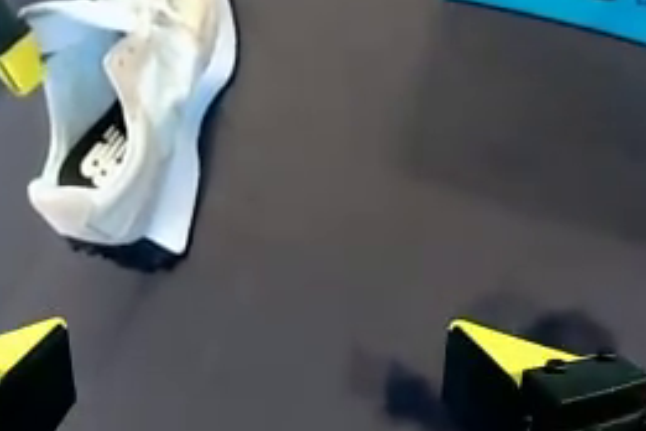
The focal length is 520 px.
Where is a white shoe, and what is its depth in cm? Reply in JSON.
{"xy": [139, 58], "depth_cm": 35.8}
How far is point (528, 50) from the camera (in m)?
0.342
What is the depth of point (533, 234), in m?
0.301
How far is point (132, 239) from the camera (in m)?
0.366
